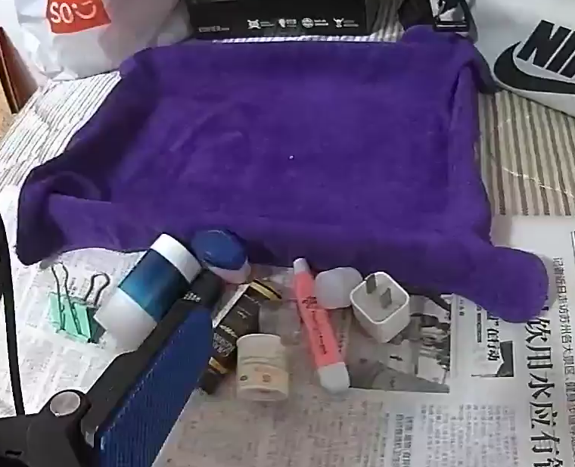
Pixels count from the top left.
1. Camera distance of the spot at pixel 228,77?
I'd estimate 17.1 in.
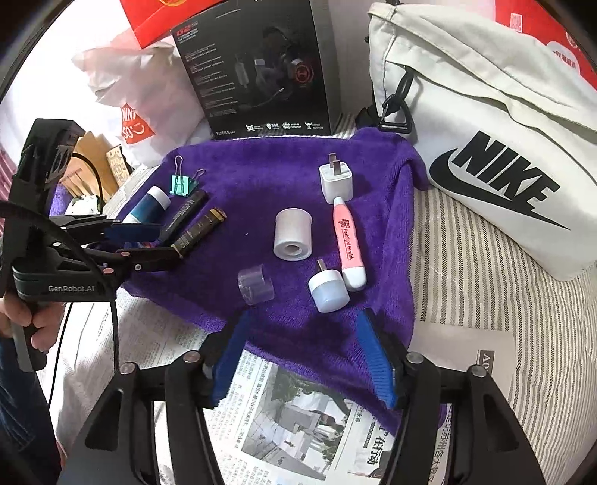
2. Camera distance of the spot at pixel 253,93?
I'd estimate 10.2 in.
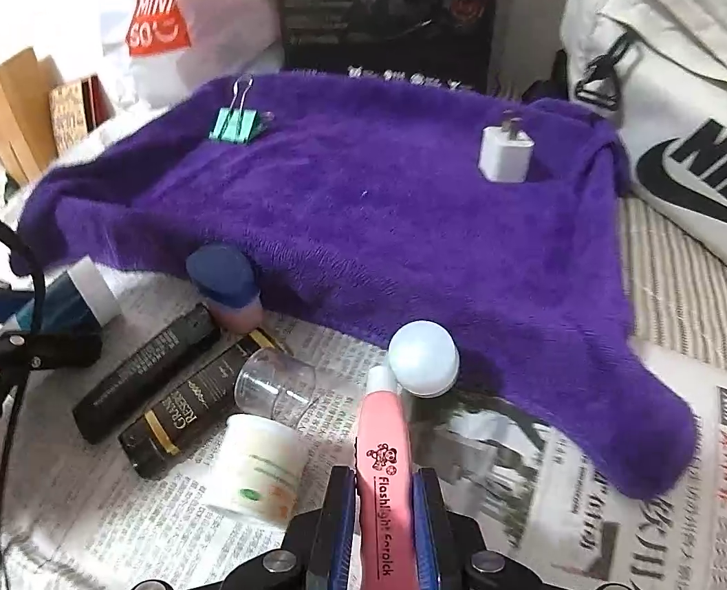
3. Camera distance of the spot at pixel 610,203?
I'd estimate 7.5 in.
